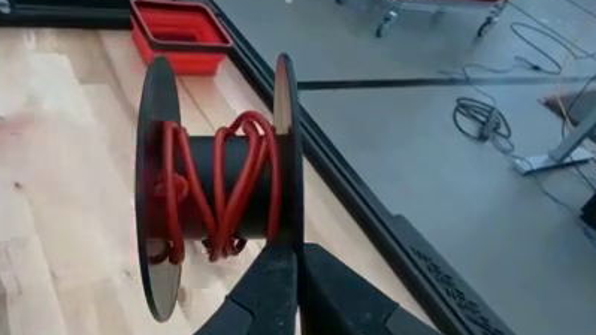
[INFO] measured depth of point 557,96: 11.2 ft
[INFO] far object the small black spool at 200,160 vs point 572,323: Point 572,323
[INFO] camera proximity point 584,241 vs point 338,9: Point 584,241
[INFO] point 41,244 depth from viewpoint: 1.2 ft
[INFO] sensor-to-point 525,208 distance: 7.3 ft
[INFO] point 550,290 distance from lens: 6.2 ft
